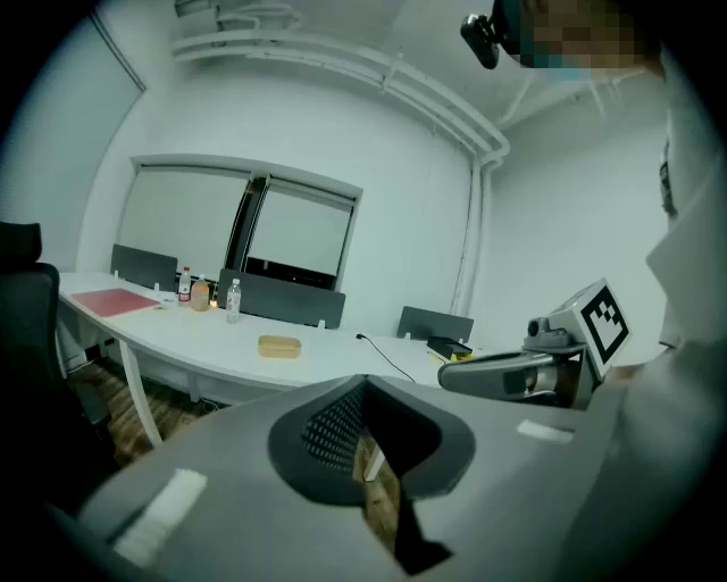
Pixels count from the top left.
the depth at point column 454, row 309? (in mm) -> Approximately 1473 millimetres
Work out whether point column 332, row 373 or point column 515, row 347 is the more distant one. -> Point column 515, row 347
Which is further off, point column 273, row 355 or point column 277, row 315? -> Point column 277, row 315
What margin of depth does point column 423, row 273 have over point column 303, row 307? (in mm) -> Approximately 356 millimetres
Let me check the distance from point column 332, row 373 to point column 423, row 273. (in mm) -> Approximately 1097 millimetres
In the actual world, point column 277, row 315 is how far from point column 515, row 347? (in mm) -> Approximately 1852 millimetres
